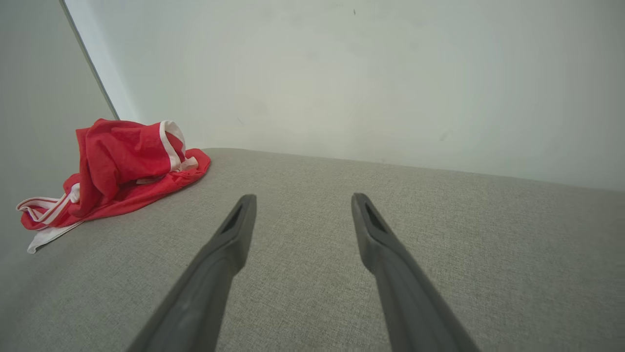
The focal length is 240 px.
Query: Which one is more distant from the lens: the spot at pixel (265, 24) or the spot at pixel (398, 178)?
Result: the spot at pixel (265, 24)
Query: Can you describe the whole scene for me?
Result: A crumpled red cloth item with white trim lies at the left on a plain grey surface. Behind it are pale, bare walls, and two dark gripper fingers reach in from the bottom of the view. The rest of the surface is empty.
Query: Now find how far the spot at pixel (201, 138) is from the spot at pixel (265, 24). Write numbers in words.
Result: forty-five centimetres
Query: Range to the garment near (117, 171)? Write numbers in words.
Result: thirty-five centimetres
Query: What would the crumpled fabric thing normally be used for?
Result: It looks like a piece of clothing, which would normally be worn.
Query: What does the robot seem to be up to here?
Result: It looks like it may be getting ready to pick up or handle a piece of cloth, though nothing is held yet.
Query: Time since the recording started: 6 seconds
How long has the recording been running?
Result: 6 seconds
